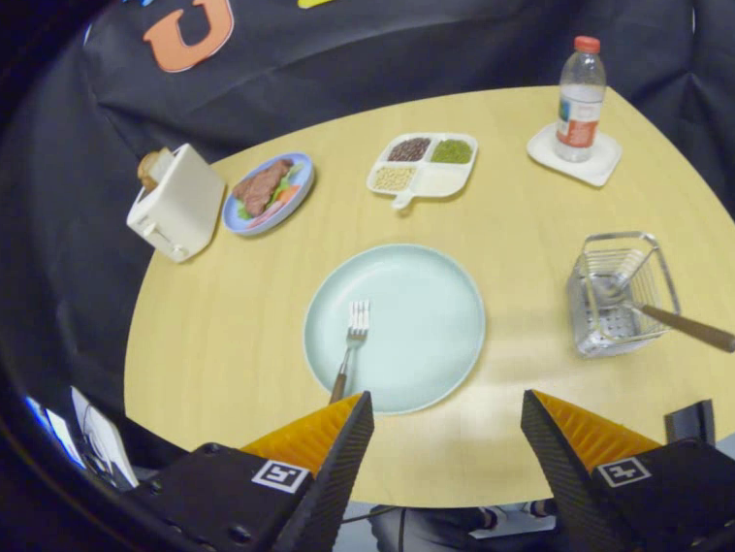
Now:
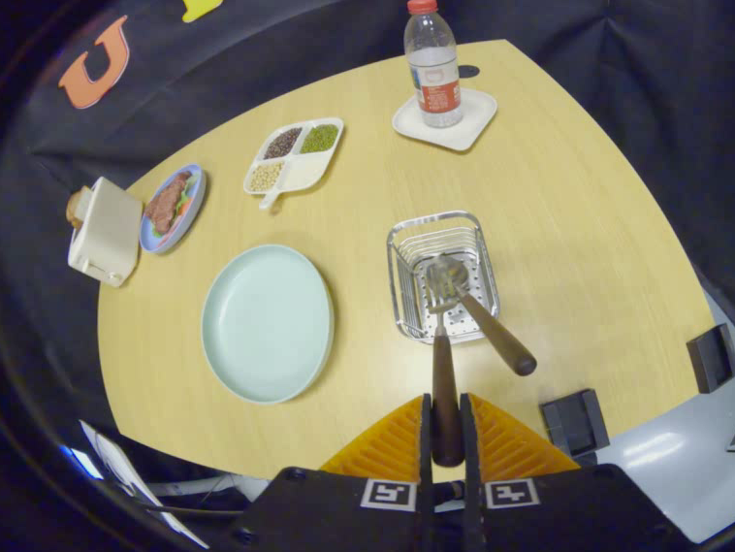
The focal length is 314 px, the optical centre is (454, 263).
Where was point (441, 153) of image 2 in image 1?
[577, 185]
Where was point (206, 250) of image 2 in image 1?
[309, 241]
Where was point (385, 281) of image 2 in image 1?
[536, 295]
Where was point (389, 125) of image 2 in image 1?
[523, 151]
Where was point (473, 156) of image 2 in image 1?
[606, 193]
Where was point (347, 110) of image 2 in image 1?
[475, 129]
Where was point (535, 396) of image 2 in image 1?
[662, 406]
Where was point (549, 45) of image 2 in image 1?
[638, 96]
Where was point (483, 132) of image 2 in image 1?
[613, 172]
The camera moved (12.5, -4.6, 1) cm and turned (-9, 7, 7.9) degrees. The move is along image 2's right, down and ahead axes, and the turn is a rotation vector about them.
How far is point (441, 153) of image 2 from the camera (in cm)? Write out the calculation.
Same point in image 1: (577, 185)
Lens distortion: too large to triangulate
Depth by eye ~ 40.4 cm
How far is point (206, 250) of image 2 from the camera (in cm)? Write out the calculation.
Same point in image 1: (309, 241)
Lens distortion: too large to triangulate
Depth by eye ~ 38.4 cm
